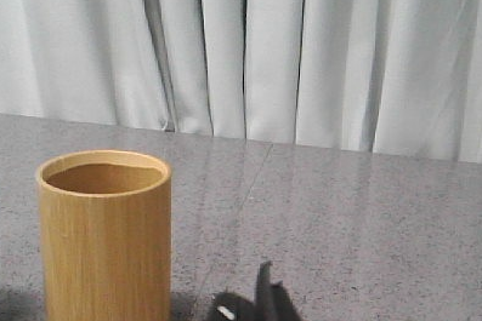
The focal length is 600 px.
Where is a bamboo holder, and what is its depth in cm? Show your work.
Position in the image: (105, 199)
Edges: (44, 267), (170, 267)
Apparent size = 170 - 44 = 126 px
Physical size ≈ 7.7 cm
Distance = focal length · physical size / apparent size = 600 · 7.7 / 126 = 36.7 cm
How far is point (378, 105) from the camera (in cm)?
81.9
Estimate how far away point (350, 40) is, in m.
0.79
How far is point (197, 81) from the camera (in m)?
0.84
